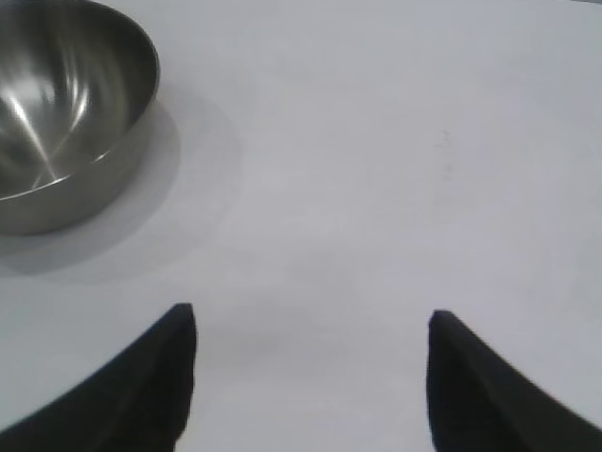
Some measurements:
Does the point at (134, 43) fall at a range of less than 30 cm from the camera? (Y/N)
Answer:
N.
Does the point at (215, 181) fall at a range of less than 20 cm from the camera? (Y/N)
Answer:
N.
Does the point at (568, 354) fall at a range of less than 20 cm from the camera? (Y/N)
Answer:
N.
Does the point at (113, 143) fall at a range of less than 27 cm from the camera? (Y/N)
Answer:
N.
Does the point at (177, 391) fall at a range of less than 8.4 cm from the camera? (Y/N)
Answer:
N.
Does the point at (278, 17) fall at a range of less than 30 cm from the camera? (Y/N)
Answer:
N.
